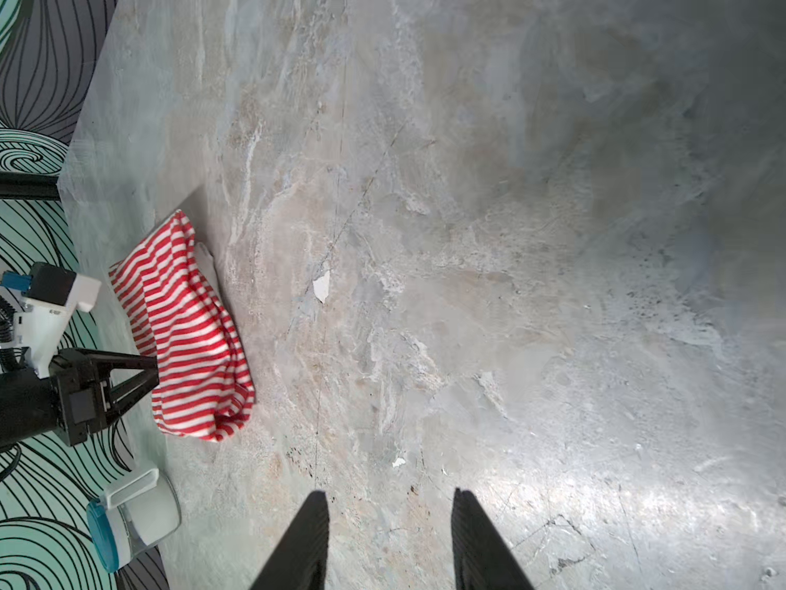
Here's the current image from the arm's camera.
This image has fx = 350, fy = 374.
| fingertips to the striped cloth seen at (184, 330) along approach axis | 0.219 m |
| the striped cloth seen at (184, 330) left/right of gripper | left |
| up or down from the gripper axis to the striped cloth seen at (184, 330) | down |
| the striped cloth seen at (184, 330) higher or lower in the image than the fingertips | higher |
